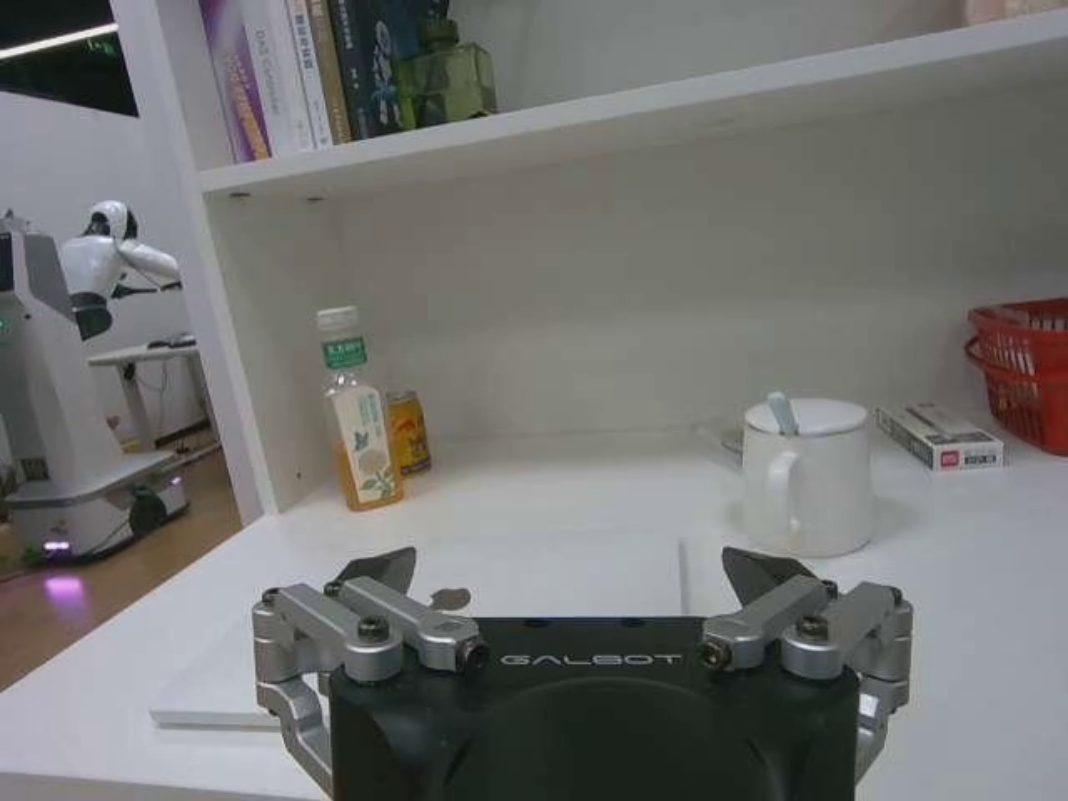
### Tell me how wide the white mug near (806, 474) is. Use centimeters. Just the number.
8.9

### Now determine: the drink bottle near (361, 429) or the white mug near (806, 474), which is farther from the camera?
drink bottle

